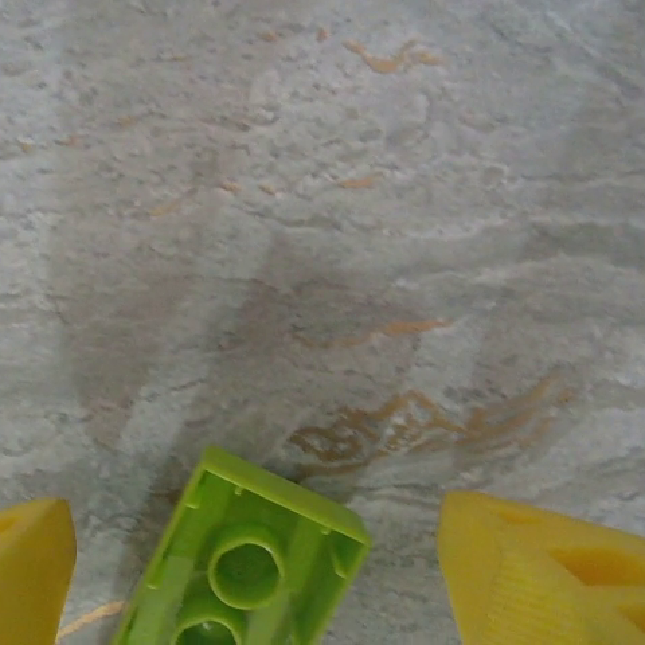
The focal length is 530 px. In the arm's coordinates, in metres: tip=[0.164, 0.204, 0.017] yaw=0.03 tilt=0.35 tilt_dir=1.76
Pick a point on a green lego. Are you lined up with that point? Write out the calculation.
Green lego: at (258, 556)
Spot straight below the gripper: (256, 521)
Error right in the picture ≈ 0.001 m
Error up in the picture ≈ -0.005 m
Picture right, in the arm's axes = (cos(yaw), sin(yaw)) = (cos(0.03), sin(0.03)) = (1.000, 0.030)
Picture up, in the arm's axes = (-sin(yaw), cos(yaw)) = (-0.030, 1.000)
Move = error right * picture right + error up * picture up = 0.001 * (1.000, 0.030) + (-0.005) * (-0.030, 1.000) = (0.001, -0.005) m
New position = tip + move = (0.164, 0.204) + (0.001, -0.005) = (0.165, 0.199) m
Length of the move = sqrt(0.001^2 + (-0.005)^2) = 0.005 m
Lined up (within 0.02 m)? 0.005 < 0.02, so yes
